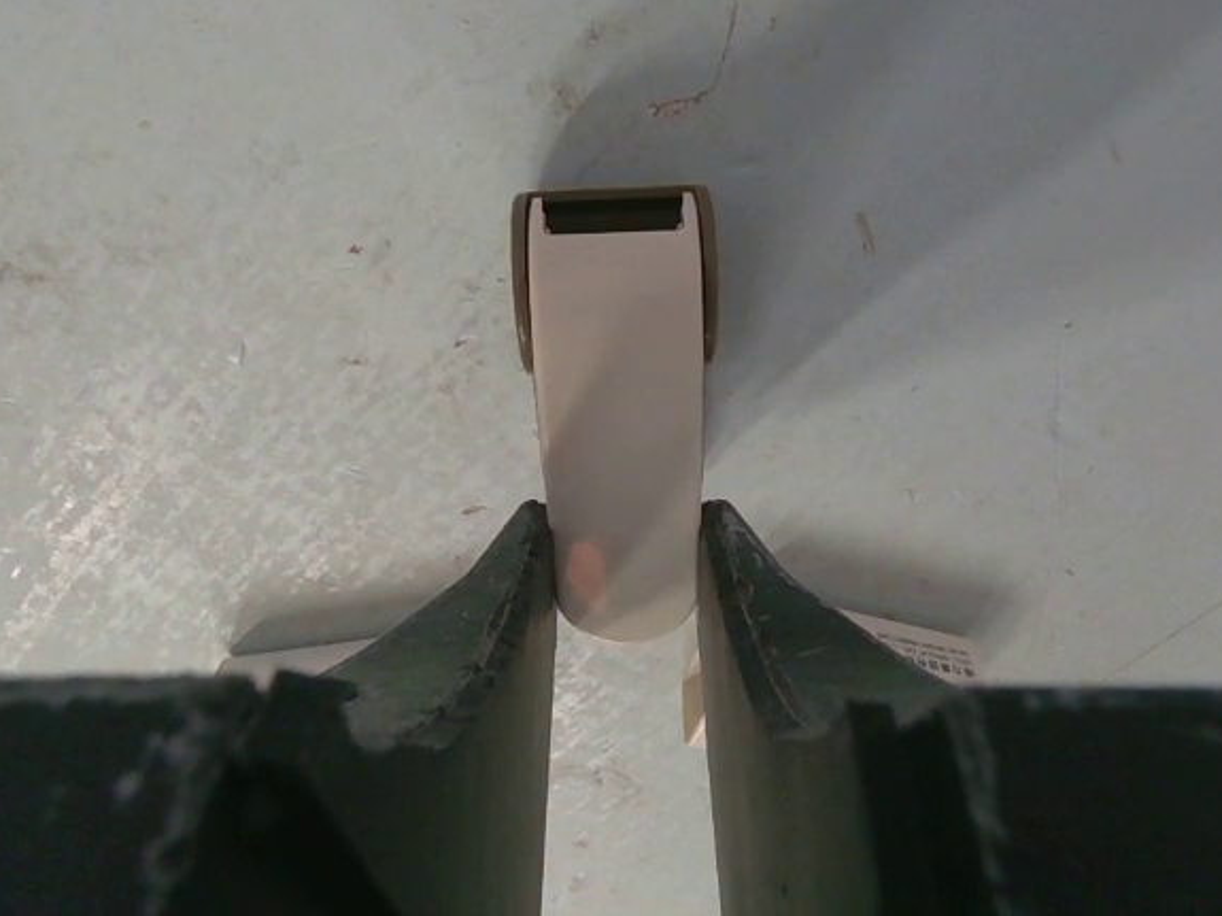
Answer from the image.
the cream stapler depth (from camera) (mm) ... 125
physical length of the cream stapler (mm) ... 67
estimated width of the cream stapler (mm) ... 22
